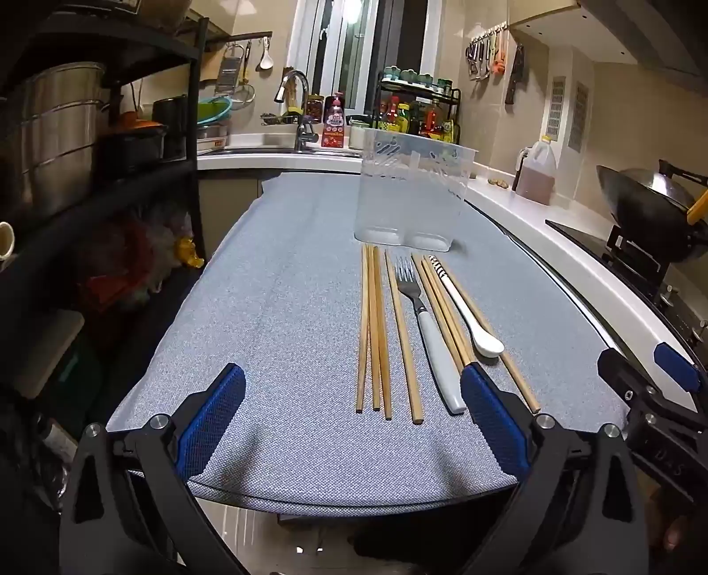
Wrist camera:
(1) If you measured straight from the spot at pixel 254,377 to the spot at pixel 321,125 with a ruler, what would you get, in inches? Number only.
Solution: 52.0
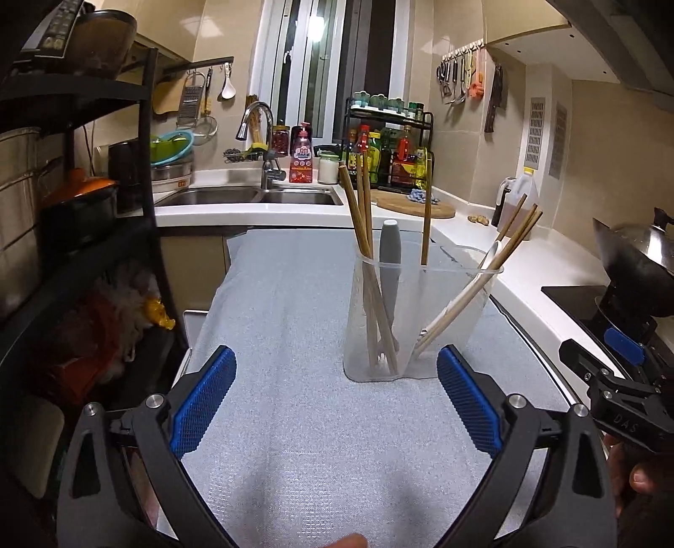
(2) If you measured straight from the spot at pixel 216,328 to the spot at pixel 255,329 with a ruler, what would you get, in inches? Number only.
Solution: 2.3
